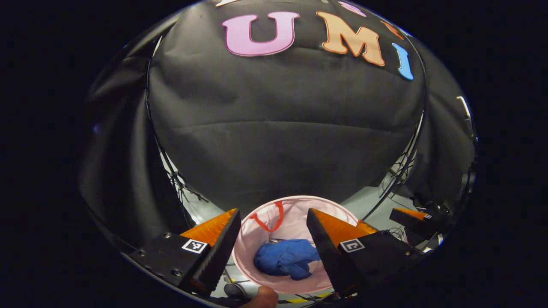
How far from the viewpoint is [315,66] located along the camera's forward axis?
0.374m

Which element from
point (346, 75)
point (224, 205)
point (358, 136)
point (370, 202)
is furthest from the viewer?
point (370, 202)

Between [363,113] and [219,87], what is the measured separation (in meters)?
0.583

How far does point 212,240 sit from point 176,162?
0.652 meters

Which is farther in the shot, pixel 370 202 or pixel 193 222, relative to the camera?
pixel 370 202

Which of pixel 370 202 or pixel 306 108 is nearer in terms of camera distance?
pixel 306 108

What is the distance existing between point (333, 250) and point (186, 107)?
587mm

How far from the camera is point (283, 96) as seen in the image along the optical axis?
450 millimetres

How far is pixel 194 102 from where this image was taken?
1.367ft

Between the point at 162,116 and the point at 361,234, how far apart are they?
66.8 centimetres

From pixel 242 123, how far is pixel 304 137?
25.8cm

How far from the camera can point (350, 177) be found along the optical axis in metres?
0.730

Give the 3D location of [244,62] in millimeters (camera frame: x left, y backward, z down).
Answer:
(97, -358, -367)

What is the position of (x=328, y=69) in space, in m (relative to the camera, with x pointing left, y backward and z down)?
(-0.206, -0.380, -0.362)

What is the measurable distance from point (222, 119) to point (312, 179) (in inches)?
22.30

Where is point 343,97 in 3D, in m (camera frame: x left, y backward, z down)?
(-0.278, -0.445, -0.265)

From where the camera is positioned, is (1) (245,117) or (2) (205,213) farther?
(2) (205,213)

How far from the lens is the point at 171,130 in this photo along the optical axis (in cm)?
45.2

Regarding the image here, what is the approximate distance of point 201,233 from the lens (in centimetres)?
7.9

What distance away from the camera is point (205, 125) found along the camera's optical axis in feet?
1.562

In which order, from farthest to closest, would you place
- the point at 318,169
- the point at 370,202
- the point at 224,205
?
the point at 370,202, the point at 224,205, the point at 318,169

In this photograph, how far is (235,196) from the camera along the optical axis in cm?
75.4

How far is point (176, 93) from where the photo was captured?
1.214 ft
